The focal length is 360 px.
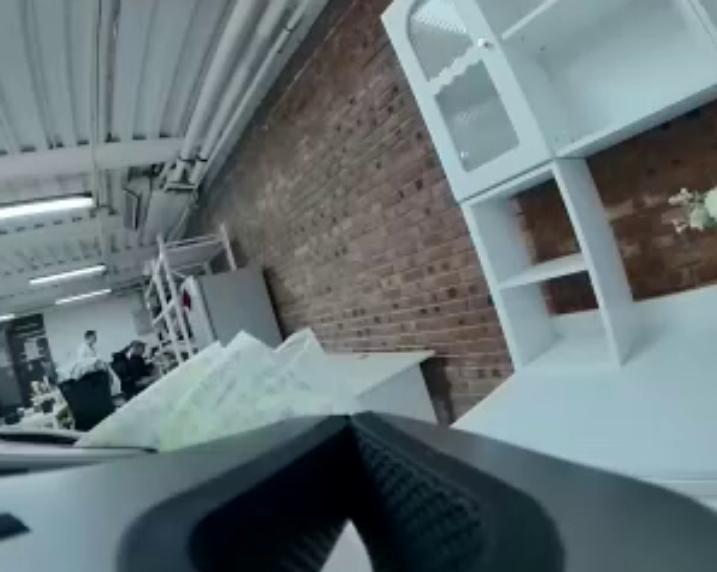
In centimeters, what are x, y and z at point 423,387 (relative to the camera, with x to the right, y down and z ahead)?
(28.4, 44.7, 157.9)

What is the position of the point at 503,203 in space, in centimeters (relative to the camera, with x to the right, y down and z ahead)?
(45.1, -24.8, 106.6)

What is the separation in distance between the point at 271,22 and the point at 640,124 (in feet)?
5.583

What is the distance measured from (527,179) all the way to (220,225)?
320.2 cm

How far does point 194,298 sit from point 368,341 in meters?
1.358

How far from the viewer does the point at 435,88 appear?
91.2cm

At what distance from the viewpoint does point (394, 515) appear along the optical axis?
0.287ft

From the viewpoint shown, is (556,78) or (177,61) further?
(177,61)

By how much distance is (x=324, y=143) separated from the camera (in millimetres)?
1875

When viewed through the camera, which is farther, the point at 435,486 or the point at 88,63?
the point at 88,63

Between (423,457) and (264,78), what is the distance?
2459 millimetres

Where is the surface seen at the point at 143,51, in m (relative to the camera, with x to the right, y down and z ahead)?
(-1.380, -1.457, 1.821)

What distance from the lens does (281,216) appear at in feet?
8.070

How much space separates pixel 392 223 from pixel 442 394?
844 mm

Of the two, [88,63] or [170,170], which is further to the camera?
[170,170]

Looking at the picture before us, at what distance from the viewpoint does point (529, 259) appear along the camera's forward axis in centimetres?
108.9

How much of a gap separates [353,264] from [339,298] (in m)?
0.288

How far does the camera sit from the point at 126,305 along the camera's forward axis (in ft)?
14.789

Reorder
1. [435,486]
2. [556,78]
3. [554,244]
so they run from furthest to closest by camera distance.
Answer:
[554,244] > [556,78] > [435,486]

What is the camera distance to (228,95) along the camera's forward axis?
206.9 cm

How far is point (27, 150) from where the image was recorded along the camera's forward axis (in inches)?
87.59

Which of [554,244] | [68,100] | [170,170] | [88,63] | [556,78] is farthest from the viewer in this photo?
[170,170]

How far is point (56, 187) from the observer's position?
9.244ft
